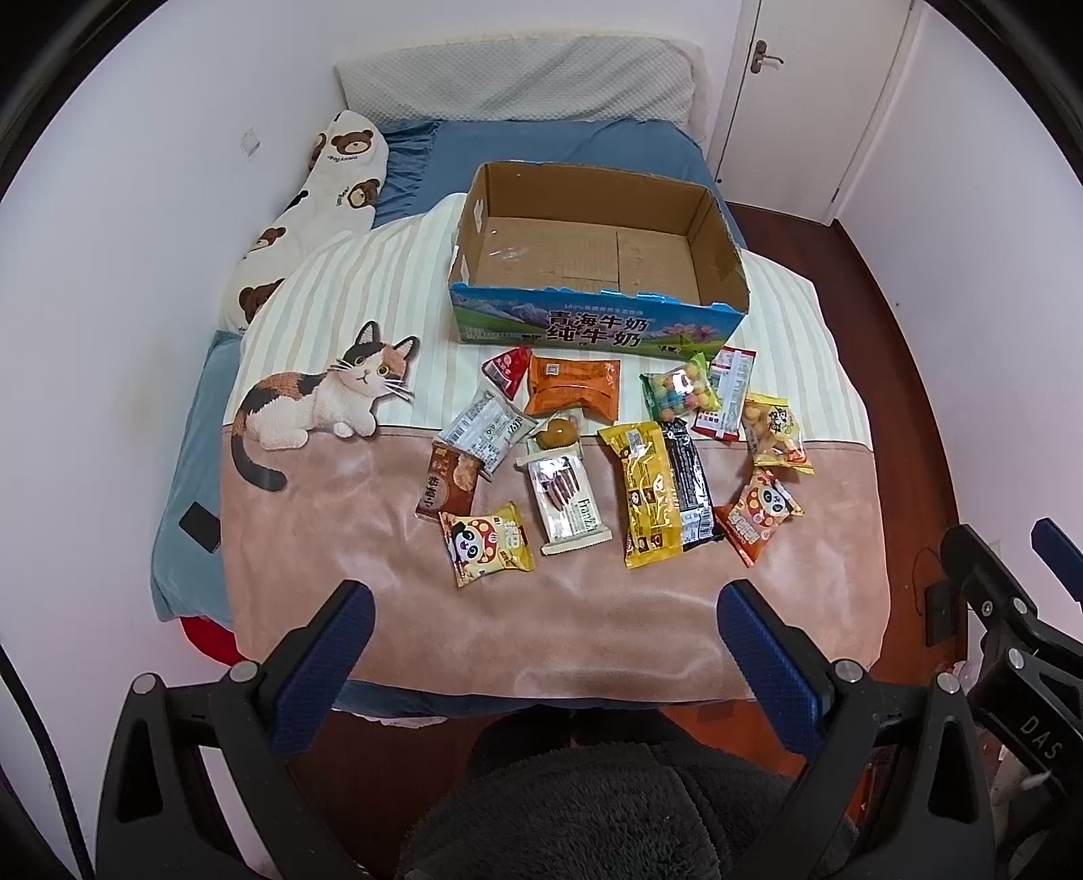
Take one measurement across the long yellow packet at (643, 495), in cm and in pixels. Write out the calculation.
Actual size ~ 15.2 cm
Edge pixels: (629, 424), (657, 560)
Size in pixels = sqrt((657 - 629)**2 + (560 - 424)**2) = 139 px
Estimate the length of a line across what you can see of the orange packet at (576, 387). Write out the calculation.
Actual size ~ 10.7 cm
Edge pixels: (527, 384), (619, 390)
Size in pixels = sqrt((619 - 527)**2 + (390 - 384)**2) = 92 px
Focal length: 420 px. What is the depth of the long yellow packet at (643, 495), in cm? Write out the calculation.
Depth = focal length * actual size / size in pixels = 420 * 15.2 / 139 = 45.9 cm
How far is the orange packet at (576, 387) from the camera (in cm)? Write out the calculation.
Depth = focal length * actual size / size in pixels = 420 * 10.7 / 92 = 48.8 cm
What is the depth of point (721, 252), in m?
0.449
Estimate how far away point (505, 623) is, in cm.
39.8
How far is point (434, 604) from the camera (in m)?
0.406
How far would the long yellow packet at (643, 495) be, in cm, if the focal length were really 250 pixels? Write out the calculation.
Depth = focal length * actual size / size in pixels = 250 * 15.2 / 139 = 27.3 cm
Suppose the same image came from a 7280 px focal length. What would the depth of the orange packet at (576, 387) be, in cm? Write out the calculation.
Depth = focal length * actual size / size in pixels = 7280 * 10.7 / 92 = 846.7 cm
